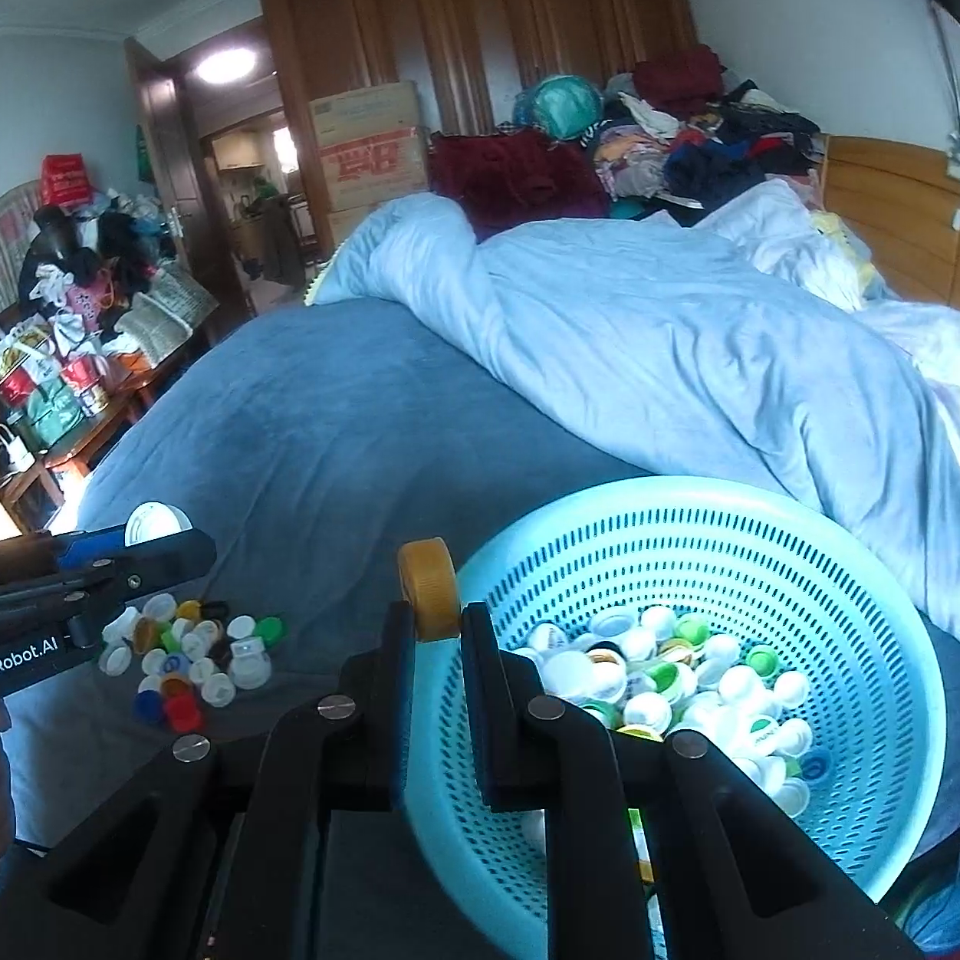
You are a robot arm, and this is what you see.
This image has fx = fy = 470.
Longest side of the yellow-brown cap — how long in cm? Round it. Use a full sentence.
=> At its longest, the yellow-brown cap measures roughly 3 cm.
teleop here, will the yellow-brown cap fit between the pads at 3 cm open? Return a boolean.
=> True
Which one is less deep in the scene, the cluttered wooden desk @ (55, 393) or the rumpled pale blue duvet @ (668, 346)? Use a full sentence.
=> Of the cluttered wooden desk and the rumpled pale blue duvet, the lower depth value goes to the rumpled pale blue duvet.
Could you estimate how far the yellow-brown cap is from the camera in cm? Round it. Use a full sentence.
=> Along the camera's viewing axis, the yellow-brown cap is 12 cm out.
